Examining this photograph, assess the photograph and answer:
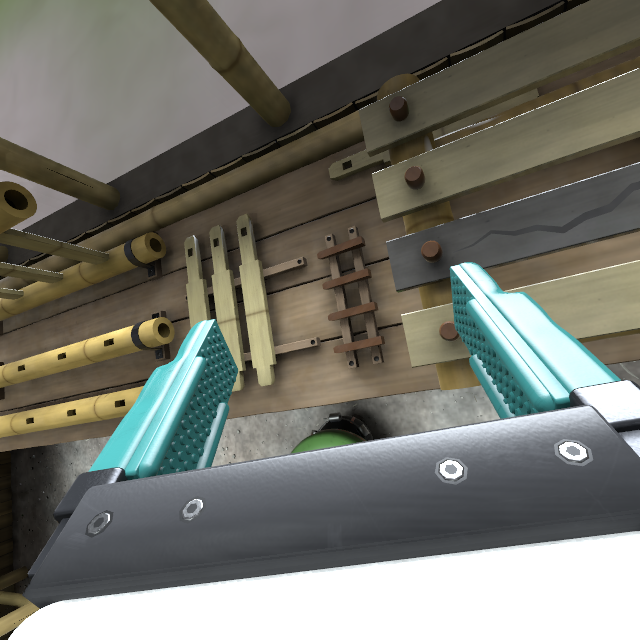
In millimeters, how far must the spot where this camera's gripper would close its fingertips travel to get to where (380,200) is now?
200

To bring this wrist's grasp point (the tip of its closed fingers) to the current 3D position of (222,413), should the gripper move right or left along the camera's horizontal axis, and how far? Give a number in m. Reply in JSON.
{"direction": "left", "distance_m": 0.042}

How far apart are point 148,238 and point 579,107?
1.957 ft

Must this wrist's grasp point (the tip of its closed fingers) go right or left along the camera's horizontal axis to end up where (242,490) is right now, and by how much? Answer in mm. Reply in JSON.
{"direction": "left", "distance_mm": 20}

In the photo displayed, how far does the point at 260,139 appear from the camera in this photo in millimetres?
597

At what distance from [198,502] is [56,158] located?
2.782 meters

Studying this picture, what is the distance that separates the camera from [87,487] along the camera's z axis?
0.279 feet

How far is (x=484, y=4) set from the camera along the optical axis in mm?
466

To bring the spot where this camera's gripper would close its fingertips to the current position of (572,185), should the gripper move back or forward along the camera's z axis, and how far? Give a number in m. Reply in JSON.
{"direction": "forward", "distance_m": 0.106}

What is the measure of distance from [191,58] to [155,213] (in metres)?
1.545

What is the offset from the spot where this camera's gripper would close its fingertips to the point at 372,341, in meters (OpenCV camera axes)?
(0.060, 0.026, 0.316)

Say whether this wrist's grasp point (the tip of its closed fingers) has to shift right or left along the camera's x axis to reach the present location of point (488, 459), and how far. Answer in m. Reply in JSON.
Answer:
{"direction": "right", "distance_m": 0.020}

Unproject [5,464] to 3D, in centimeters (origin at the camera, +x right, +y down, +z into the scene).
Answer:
(-176.0, 80.9, 206.4)

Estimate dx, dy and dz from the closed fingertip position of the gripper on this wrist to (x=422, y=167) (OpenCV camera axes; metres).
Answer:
(0.079, -0.127, 0.152)

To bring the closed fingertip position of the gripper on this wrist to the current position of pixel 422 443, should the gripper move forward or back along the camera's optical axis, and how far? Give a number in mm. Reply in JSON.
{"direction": "back", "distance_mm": 91}

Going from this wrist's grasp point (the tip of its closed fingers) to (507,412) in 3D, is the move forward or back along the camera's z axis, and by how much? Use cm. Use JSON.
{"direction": "back", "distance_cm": 5.0}

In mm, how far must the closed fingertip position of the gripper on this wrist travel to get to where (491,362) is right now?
63

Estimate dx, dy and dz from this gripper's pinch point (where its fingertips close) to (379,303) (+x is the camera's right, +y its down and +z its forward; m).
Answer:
(0.074, -0.023, 0.343)

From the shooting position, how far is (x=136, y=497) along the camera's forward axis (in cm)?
6.8

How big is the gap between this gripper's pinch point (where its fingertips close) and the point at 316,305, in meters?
0.383
